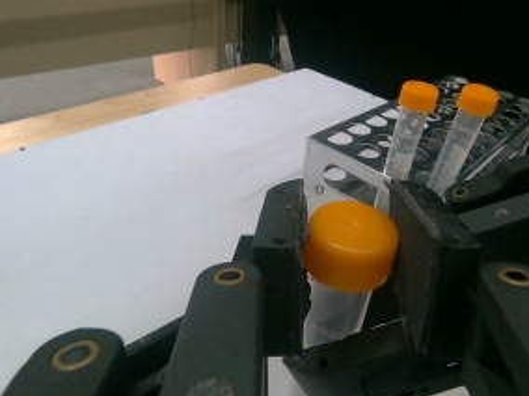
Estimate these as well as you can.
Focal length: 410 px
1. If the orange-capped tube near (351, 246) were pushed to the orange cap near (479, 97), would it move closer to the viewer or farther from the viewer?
farther
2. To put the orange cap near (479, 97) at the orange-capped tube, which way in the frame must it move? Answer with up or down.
down
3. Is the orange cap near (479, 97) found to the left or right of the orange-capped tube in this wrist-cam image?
right
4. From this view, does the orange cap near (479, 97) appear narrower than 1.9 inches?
yes
